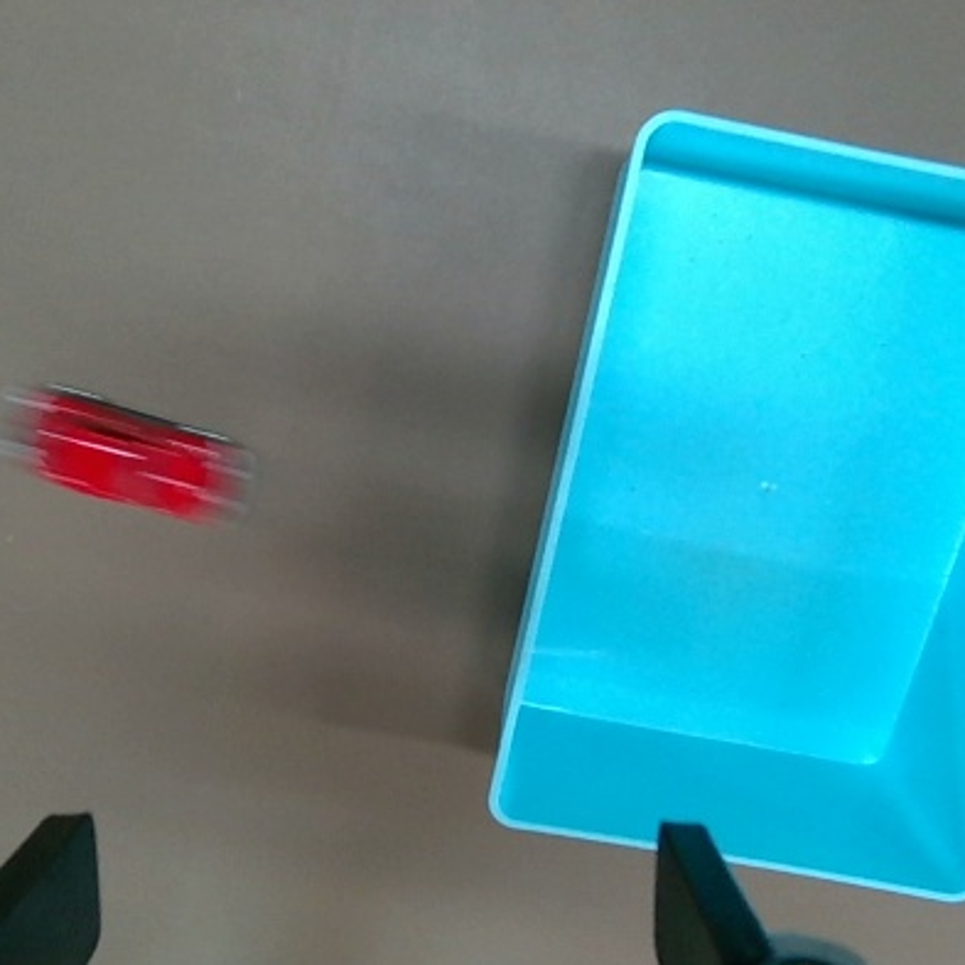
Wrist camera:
If the car had to be moved to sit on the centre marker, should it go right or left?
Right.
Dragging the car to the left in the image: toward the centre or away from the centre?
Away from the centre.
Turning the photo upside down by spinning it 180 degrees, on which side would the blue box at pixel [880, 396] appear, left or right?
Left.
If the image were flipped top to bottom before planning, on which side, right or left, would the blue box at pixel [880, 396] appear?
Right.
